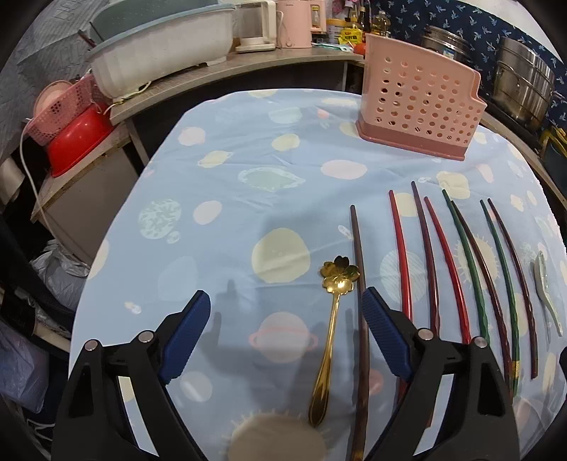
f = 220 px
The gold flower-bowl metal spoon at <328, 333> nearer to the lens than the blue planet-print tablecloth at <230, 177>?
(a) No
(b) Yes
b
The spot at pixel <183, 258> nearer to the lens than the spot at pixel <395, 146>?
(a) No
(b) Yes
b
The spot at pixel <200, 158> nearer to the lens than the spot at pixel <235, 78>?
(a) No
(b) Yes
b
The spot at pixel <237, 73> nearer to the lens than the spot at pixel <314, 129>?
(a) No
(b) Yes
a
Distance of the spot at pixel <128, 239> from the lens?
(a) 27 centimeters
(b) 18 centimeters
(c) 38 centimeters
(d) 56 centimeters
b
